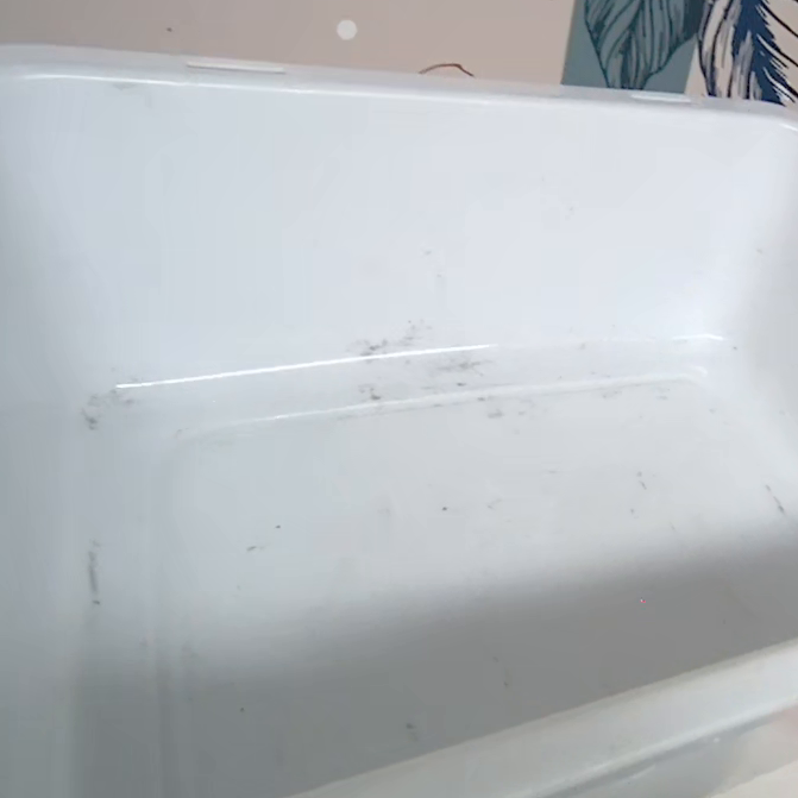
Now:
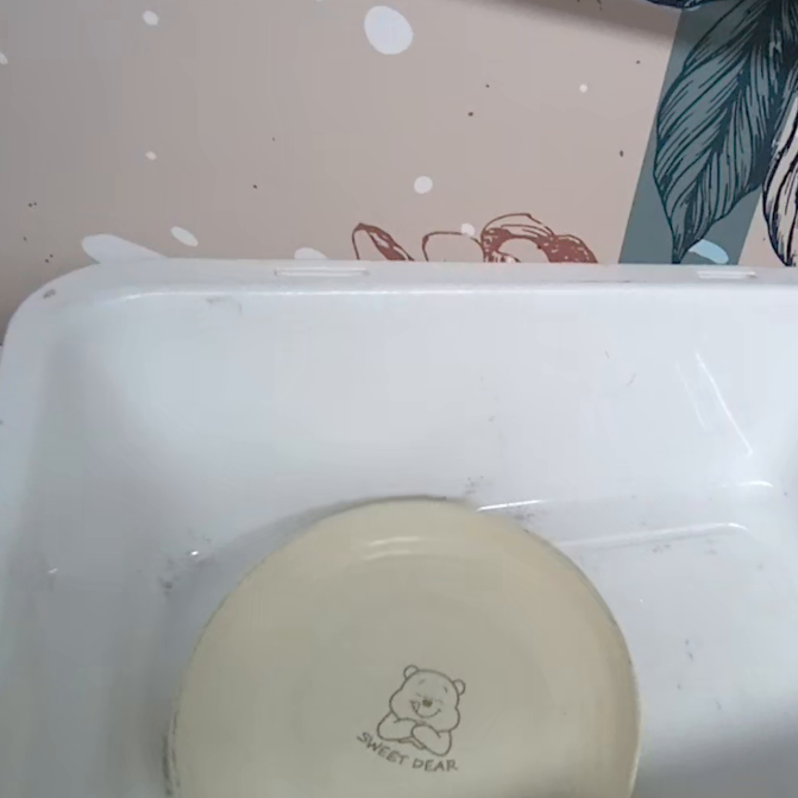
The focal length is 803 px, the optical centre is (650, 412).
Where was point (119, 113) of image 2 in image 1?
out of view
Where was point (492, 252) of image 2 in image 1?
hidden
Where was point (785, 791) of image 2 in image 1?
[741, 604]
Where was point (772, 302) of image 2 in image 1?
[711, 128]
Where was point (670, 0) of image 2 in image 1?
out of view
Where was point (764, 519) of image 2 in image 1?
[714, 372]
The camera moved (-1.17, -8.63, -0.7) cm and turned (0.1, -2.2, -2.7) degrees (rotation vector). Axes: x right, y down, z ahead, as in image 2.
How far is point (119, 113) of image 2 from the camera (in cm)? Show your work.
Match in image 1: out of view, so can't triangulate
Depth by eye ≈ 41.5 cm
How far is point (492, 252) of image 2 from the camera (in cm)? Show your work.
Match in image 1: hidden, so can't triangulate
Depth by eye ≈ 51.1 cm
